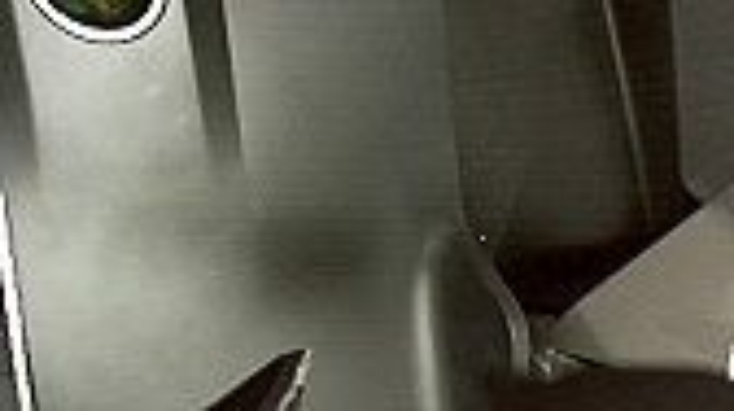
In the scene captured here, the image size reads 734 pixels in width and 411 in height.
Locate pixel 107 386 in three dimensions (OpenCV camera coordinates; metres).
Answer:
(-0.115, 0.077, 0.176)

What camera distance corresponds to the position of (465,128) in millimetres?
270

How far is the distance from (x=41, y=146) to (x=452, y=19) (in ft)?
0.83

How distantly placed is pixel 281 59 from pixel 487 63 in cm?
15.6

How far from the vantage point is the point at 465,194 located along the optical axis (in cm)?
26.7

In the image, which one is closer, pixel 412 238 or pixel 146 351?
pixel 146 351

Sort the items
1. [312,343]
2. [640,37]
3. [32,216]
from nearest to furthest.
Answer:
1. [32,216]
2. [312,343]
3. [640,37]

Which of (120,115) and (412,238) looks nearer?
(120,115)

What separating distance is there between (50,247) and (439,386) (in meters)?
0.21

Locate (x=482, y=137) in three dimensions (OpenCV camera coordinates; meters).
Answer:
(0.085, -0.055, 0.274)

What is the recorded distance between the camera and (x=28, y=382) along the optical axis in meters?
0.17

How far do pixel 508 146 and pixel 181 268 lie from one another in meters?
0.23

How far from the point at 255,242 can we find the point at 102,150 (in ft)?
0.26

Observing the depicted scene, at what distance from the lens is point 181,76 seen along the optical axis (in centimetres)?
18.4

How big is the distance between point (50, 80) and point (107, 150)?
0.04 m

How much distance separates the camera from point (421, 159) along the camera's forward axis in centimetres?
22.5

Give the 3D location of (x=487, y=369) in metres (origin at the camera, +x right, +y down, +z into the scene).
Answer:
(0.066, 0.080, 0.205)

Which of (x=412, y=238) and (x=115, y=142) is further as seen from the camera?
(x=412, y=238)

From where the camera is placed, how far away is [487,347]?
20.4 cm

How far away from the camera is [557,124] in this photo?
0.30 metres

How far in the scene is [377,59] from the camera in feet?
0.71

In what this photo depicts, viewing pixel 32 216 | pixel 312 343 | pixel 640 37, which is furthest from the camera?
pixel 640 37

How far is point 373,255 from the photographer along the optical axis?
8.54 inches
